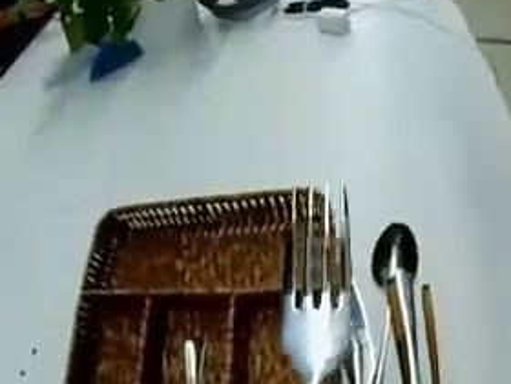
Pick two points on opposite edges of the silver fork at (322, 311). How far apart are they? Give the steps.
Actual size ≈ 2.3 cm
Endpoints: (283, 311), (349, 311)
Apparent size = 349 − 283 = 66 px
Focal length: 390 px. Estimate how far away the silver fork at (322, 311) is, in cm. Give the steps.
Depth = focal length × actual size / apparent size = 390 × 2.3 / 66 = 13.6 cm
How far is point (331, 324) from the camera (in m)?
0.129
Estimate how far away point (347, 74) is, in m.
0.514
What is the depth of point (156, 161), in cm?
47.8
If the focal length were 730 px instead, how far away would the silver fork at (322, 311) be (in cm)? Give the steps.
Depth = focal length × actual size / apparent size = 730 × 2.3 / 66 = 25.4 cm
